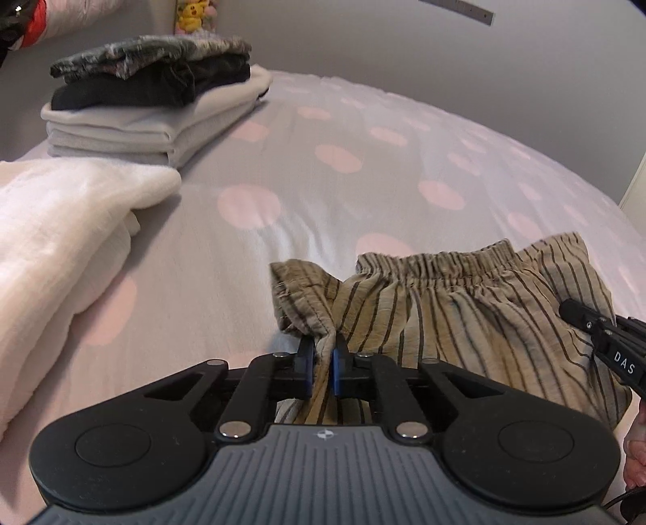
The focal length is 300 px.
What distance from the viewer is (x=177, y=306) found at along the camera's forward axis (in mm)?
201

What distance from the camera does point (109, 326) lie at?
0.176 m

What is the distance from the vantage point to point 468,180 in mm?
444

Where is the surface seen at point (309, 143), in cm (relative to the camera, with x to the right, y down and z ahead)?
(-2.5, -18.4, 41.6)

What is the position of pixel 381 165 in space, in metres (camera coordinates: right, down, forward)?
(0.078, -0.147, 0.406)

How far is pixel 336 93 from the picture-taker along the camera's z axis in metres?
0.683

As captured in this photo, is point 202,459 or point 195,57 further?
point 195,57

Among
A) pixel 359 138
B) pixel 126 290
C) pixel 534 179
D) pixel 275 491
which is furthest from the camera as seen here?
pixel 534 179

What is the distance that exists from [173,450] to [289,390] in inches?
2.02

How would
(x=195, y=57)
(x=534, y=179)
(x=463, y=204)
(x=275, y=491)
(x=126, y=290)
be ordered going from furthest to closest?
1. (x=534, y=179)
2. (x=463, y=204)
3. (x=195, y=57)
4. (x=126, y=290)
5. (x=275, y=491)

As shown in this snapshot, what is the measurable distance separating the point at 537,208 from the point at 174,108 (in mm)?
584

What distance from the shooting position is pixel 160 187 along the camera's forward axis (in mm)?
235

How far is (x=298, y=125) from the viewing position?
0.463 meters

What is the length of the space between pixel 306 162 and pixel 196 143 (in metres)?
0.144

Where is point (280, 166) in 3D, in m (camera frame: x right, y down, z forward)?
(-0.056, -0.126, 0.355)

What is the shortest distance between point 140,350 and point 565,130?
2.157 meters

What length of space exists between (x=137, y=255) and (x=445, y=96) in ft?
5.749

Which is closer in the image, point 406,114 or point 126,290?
point 126,290

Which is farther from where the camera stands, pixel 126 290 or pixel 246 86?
pixel 246 86

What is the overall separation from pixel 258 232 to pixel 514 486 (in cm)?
26.1

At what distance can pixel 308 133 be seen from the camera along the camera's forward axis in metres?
0.445

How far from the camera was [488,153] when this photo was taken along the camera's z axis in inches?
23.73

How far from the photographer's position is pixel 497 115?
1.391m
